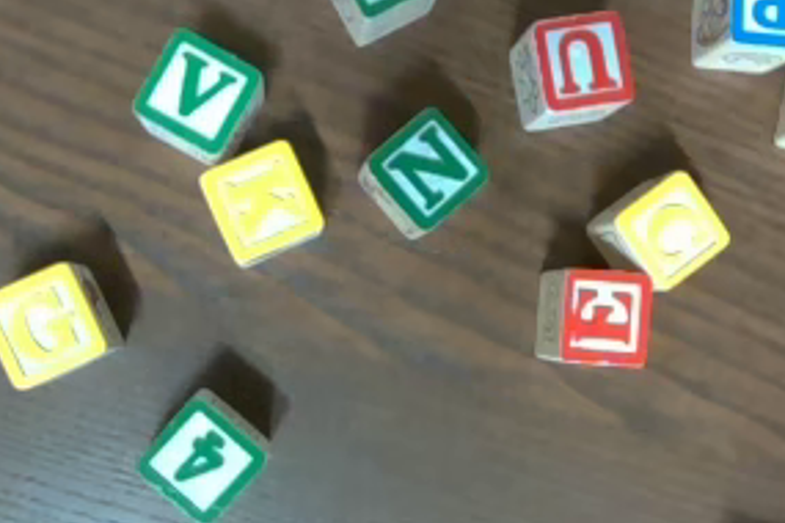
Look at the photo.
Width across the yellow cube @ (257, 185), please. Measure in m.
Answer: Approximately 0.029 meters.
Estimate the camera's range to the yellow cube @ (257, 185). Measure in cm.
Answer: 27.5 centimeters, roughly.
